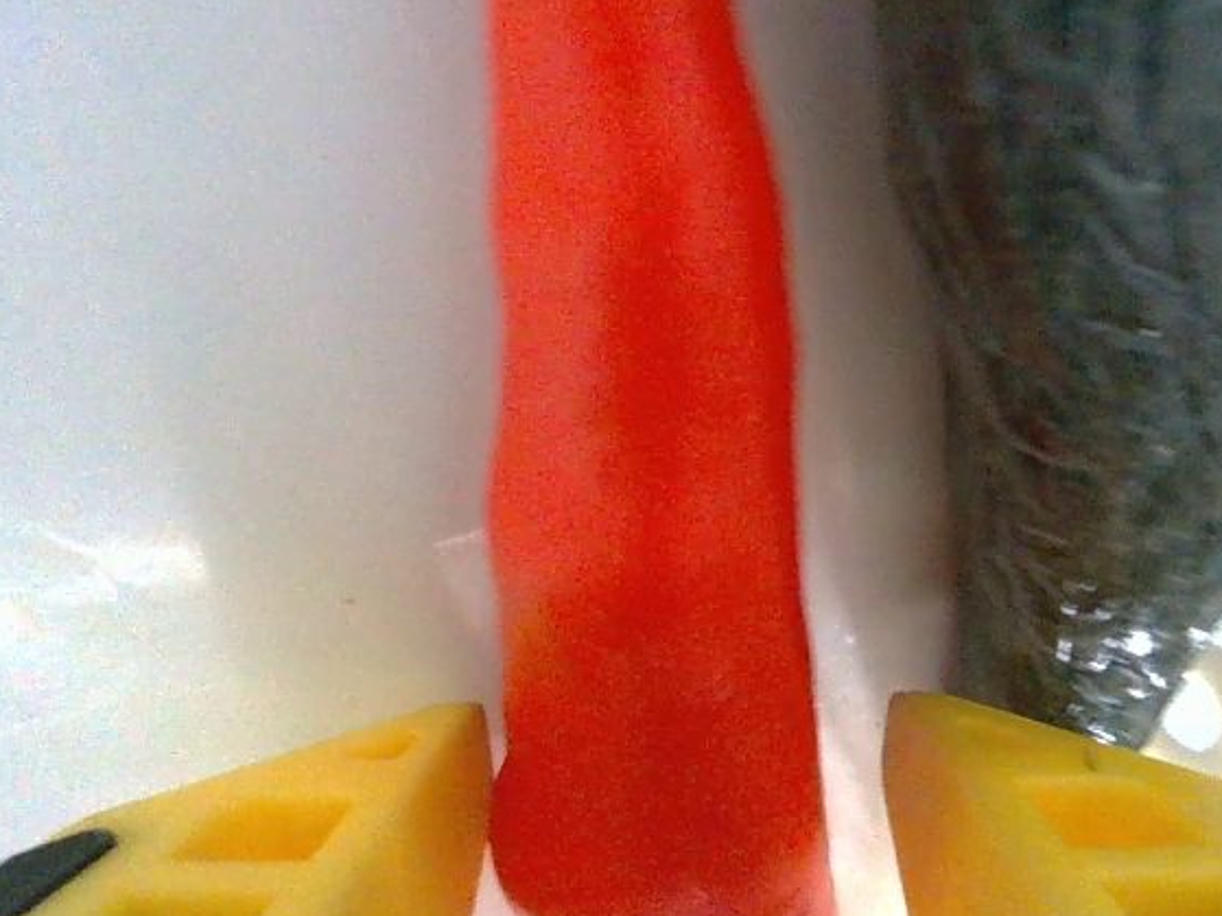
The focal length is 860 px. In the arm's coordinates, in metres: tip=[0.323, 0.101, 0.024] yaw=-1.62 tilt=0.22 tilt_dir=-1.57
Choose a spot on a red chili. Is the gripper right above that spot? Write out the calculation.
Red chili: at (645, 438)
Where the gripper would land: (690, 739)
Offset right in the picture ≈ -0.004 m
Offset up in the picture ≈ 0.040 m
Picture right, in the arm's axes = (cos(yaw), sin(yaw)) = (cos(-1.62), sin(-1.62)) = (-0.049, -0.999)
Picture up, in the arm's axes = (-sin(yaw), cos(yaw)) = (0.999, -0.049)
Move = offset right · picture right + offset up · picture up = -0.004 · (-0.049, -0.999) + 0.040 · (0.999, -0.049) = (0.040, 0.002) m
Target = tip + move = (0.323, 0.101) + (0.040, 0.002) = (0.363, 0.103) m
Length of the move = √(0.040² + 0.002²) = 0.040 m
Lined up (within 0.02 m)? 0.040 ≥ 0.02, so no
